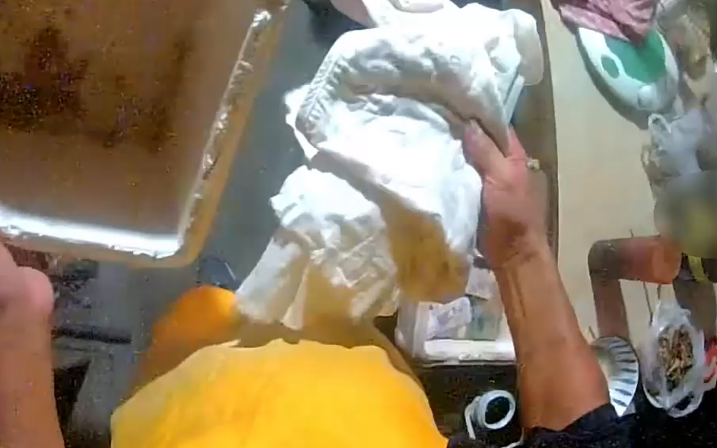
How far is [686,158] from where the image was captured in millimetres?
772

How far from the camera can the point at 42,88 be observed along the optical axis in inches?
17.34

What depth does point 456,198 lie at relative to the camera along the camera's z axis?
16.63 inches

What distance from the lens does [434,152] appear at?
421 mm

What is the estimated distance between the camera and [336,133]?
40.6 centimetres

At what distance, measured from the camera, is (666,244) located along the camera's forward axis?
2.629ft

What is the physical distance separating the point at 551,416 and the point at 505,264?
0.148 metres

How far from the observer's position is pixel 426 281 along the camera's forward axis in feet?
1.540

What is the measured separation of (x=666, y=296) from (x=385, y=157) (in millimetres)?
719

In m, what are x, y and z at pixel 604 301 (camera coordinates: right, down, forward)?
(0.447, 0.142, 0.792)

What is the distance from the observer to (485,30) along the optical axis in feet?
1.358

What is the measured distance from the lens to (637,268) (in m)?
0.804

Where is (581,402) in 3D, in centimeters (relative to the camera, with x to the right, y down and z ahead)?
(20.5, 16.0, 38.6)

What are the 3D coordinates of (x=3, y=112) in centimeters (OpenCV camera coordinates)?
(-39.0, -12.1, 42.4)
